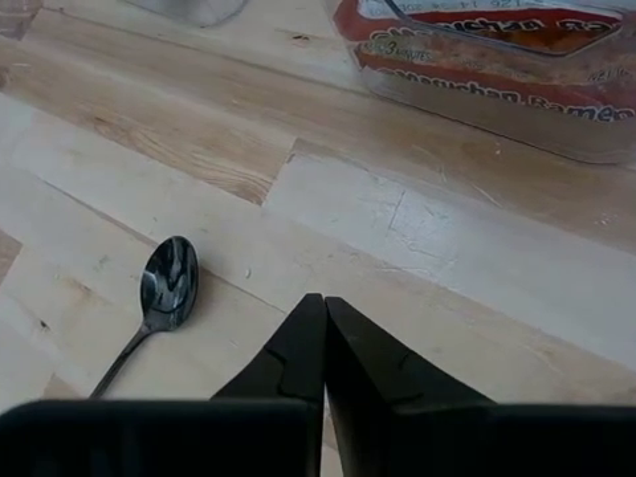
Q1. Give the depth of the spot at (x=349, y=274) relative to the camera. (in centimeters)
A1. 21.3cm.

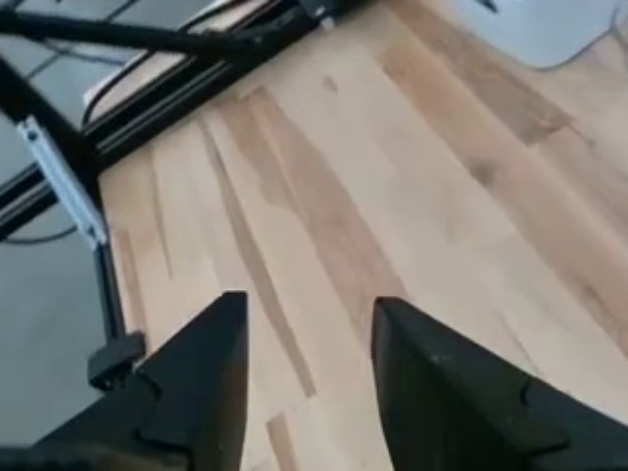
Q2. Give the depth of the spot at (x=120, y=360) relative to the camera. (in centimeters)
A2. 53.7cm.

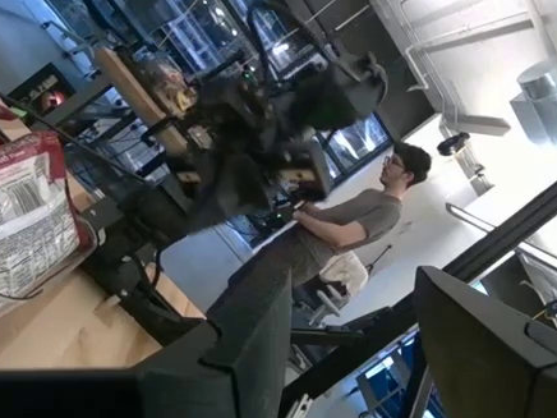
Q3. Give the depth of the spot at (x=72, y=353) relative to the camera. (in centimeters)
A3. 46.1cm.

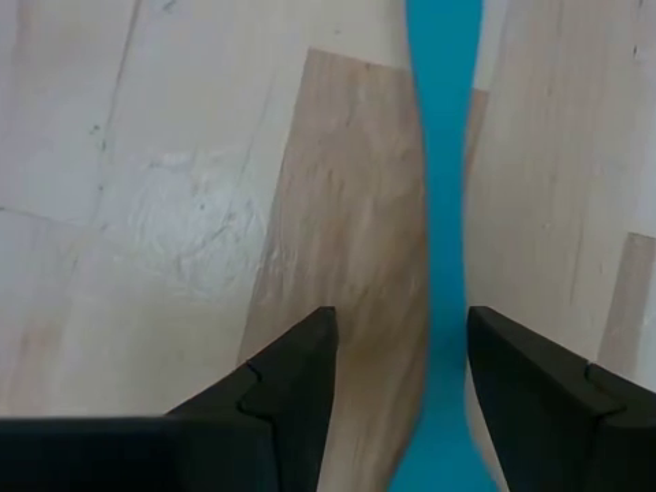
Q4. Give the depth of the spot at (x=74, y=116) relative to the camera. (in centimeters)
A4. 11.1cm.

